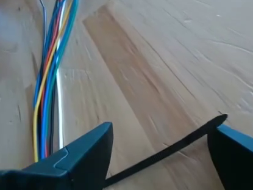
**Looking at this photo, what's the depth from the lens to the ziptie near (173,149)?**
0.103 m.

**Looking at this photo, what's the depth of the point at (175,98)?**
0.115 m.

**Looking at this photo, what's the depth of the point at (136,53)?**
0.145 m.

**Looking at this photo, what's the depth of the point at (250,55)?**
0.105 m.

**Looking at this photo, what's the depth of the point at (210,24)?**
0.125 m.

